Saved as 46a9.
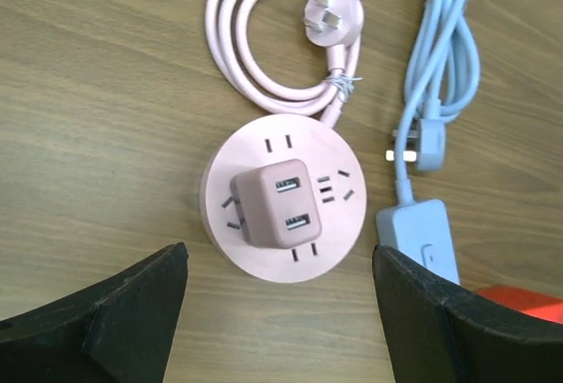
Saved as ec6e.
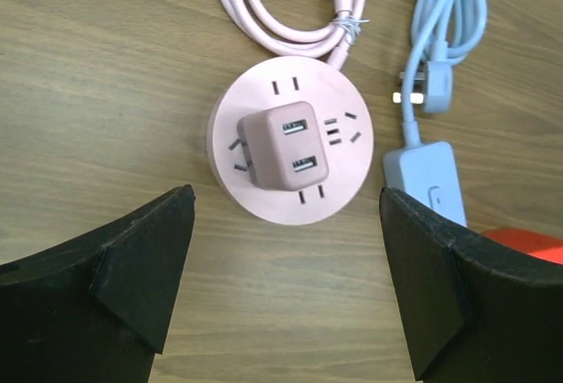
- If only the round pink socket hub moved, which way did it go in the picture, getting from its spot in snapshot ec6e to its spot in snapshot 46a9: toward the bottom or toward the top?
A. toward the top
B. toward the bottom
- B
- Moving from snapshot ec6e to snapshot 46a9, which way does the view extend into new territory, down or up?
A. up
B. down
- A
